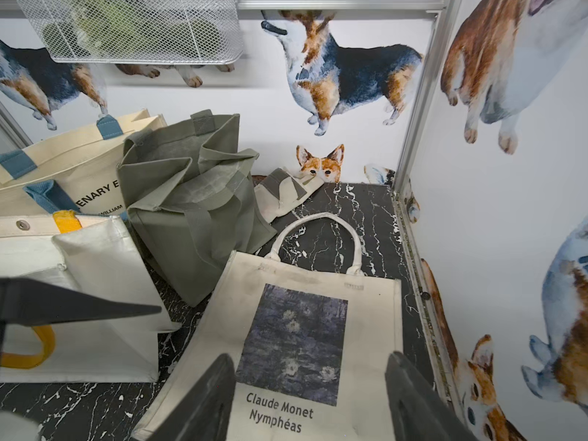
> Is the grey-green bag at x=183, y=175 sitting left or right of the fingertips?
left
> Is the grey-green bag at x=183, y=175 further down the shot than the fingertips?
no
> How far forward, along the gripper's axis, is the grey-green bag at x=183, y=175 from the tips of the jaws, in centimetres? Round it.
33
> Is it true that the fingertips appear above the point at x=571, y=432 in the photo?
yes
